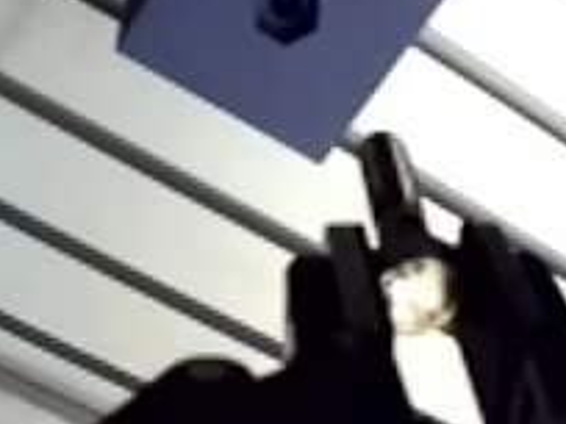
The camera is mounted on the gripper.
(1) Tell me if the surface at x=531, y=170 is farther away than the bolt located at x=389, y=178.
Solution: Yes.
